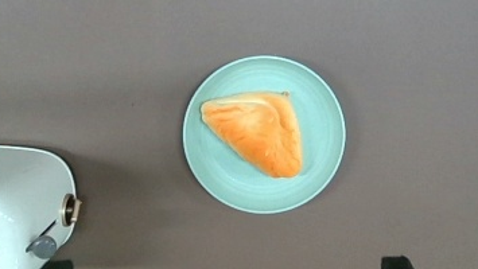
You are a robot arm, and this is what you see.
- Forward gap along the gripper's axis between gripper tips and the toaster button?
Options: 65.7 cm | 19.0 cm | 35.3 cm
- 35.3 cm
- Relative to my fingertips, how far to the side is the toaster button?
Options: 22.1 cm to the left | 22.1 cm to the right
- 22.1 cm to the left
